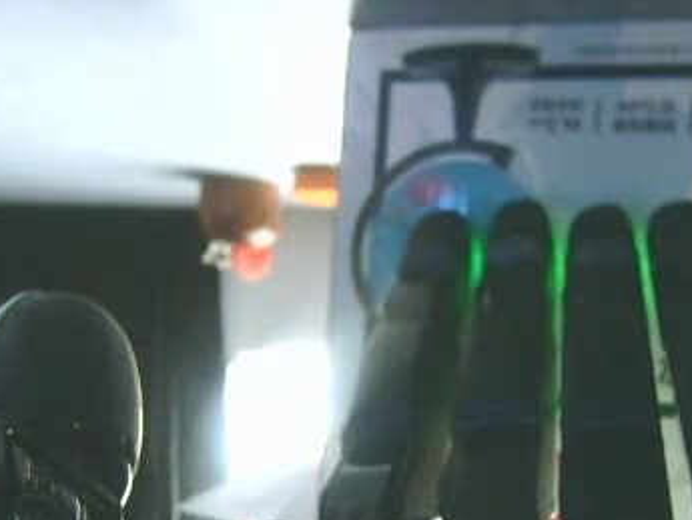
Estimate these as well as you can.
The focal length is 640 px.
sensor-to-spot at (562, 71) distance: 18 cm
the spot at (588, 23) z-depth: 18 cm
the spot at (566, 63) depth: 18 cm
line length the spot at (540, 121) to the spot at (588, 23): 3 cm
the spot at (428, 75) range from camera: 19 cm
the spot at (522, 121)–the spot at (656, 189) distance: 4 cm
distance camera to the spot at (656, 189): 17 cm
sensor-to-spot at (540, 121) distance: 18 cm
